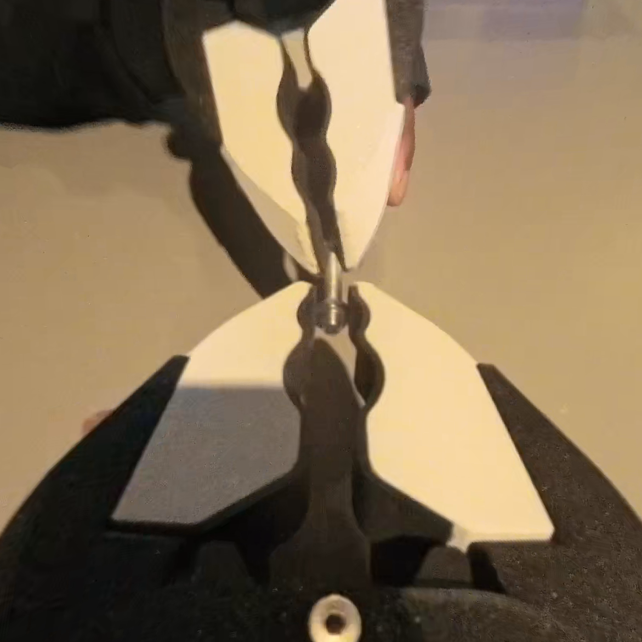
**distance camera the spot at x=43, y=22
Reply in plain English.**
Around 23.8 cm.

**Measure the straight-line distance from the spot at x=168, y=403 to the spot at x=270, y=619. Reply in plain English.**
My estimate is 4.3 cm.

**Could you estimate how far the spot at x=419, y=530 is from the camera? Reply in plain English.**
Maybe 6.8 cm.

**the depth at the spot at x=430, y=243? Reply in plain English.**
Around 24.9 cm.

**Guess how far the spot at x=168, y=403 is from the lens. Reply in plain English.**
It's about 8.2 cm away.

**What's the depth to the spot at x=270, y=619? Reply in plain English.**
Close to 4.9 cm.

**Estimate the distance from the camera to the spot at x=80, y=102. Reply in plain English.**
Roughly 27.1 cm from the viewpoint.

**Could you tell me how far apart the spot at x=80, y=102 and the spot at x=419, y=530 really are? Reply in plain English.**
Close to 30.7 cm.

